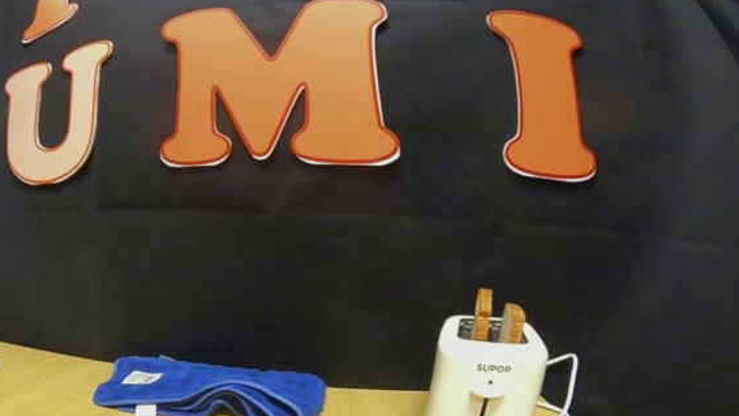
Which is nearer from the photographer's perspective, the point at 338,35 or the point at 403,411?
the point at 403,411

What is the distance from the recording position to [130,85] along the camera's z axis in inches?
22.72

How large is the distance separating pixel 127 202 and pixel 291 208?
266mm

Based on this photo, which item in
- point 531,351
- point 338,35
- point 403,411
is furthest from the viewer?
point 338,35

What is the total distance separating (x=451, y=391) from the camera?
1.174 ft

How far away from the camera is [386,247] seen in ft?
1.826

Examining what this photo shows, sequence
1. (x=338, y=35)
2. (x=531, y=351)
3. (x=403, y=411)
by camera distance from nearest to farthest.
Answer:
1. (x=531, y=351)
2. (x=403, y=411)
3. (x=338, y=35)

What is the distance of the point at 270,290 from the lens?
0.566 meters

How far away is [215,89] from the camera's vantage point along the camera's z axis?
572mm

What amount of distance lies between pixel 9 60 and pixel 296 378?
36.73 inches

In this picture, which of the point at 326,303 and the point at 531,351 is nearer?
the point at 531,351

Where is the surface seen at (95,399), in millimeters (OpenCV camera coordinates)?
(-357, 294, 414)

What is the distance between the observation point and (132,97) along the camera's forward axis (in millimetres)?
576

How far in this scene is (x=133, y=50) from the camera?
584mm

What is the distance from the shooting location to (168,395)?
0.446 metres

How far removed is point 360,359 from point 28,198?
66.6cm

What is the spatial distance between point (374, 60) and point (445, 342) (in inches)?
16.40

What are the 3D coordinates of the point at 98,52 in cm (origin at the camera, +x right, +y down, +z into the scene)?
(-43.7, -34.4, 58.3)

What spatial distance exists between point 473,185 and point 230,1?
49.1 cm

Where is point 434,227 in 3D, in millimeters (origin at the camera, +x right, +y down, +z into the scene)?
(88, 26, 551)

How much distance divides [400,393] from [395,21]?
0.616 m

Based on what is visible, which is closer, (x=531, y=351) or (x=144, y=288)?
(x=531, y=351)

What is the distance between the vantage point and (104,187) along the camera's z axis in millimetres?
568
